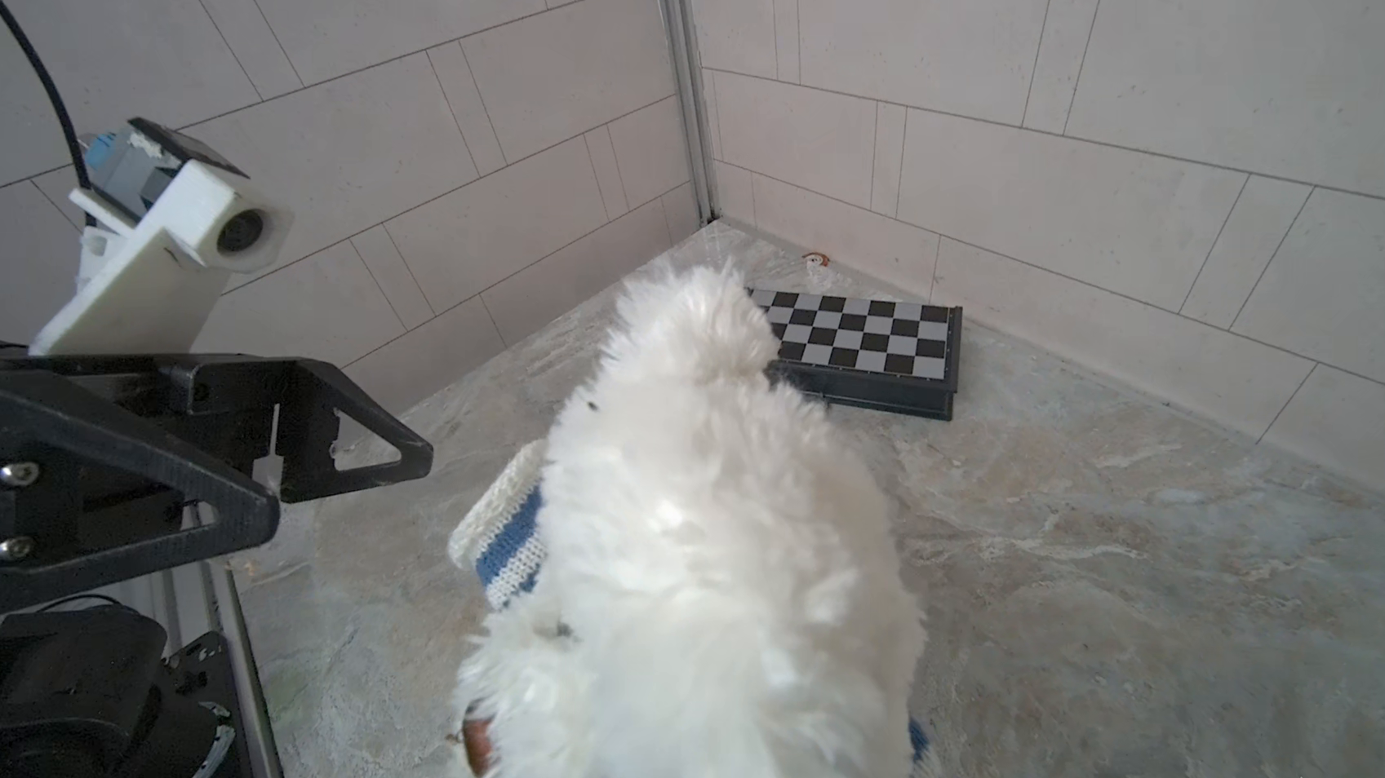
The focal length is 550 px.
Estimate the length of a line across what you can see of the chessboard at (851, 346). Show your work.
Physical size: about 12.1 cm
Edges: (847, 405), (856, 298)
Size in the image = sqrt((856 - 847)^2 + (405 - 298)^2) = 107 px
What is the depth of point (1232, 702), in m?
0.353
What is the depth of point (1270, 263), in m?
0.432
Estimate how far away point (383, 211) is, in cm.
62.0
